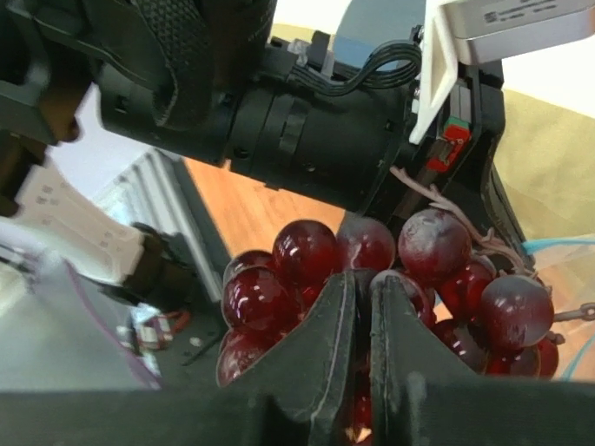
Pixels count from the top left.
What distance is pixel 234,177 from the camera at?
[a] 0.495 m
[b] 0.832 m
b
What is the distance between pixel 472,6 and pixel 360,150, measured point to point?
[a] 0.107 m
[b] 0.068 m
b
If you measured from the camera, would pixel 277,152 or pixel 135,291 be closer?
[a] pixel 277,152
[b] pixel 135,291
a
What is the distance between the camera and pixel 533,312?
[a] 0.332 m
[b] 0.137 m
[c] 0.213 m
[d] 0.088 m
b
